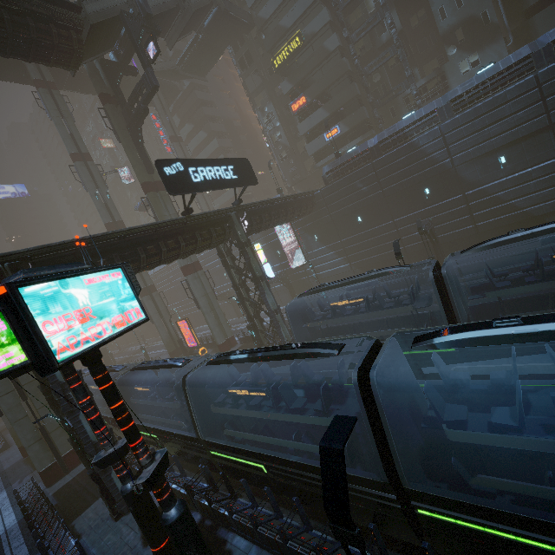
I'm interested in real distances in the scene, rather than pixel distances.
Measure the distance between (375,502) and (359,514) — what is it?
3.77ft

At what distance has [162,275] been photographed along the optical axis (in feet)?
183

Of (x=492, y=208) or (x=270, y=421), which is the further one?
(x=492, y=208)

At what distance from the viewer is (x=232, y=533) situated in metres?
9.35

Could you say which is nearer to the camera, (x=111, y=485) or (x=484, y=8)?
(x=111, y=485)

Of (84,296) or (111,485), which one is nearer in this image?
(84,296)

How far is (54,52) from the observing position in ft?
67.4

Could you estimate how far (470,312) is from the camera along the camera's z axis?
1286 centimetres

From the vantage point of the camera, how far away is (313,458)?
28.5 feet

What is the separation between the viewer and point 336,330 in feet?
57.0

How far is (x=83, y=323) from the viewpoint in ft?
16.7

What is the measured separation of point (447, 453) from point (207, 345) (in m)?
30.3

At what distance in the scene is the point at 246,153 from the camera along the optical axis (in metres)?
56.3

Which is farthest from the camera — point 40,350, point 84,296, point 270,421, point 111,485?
point 111,485

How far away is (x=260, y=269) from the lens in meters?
22.5

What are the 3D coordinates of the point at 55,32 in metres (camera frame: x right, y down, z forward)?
(-15.82, -17.49, 19.81)

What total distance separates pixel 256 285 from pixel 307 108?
29338mm

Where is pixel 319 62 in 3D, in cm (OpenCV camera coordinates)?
(532, -2717, 3512)

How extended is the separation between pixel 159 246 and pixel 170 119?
39.4m

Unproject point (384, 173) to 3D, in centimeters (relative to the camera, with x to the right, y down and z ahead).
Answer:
(1019, -986, 2639)

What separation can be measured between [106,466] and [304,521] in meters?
5.82

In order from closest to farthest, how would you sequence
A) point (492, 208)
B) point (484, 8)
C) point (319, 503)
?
point (319, 503) → point (492, 208) → point (484, 8)

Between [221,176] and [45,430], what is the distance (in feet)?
66.0
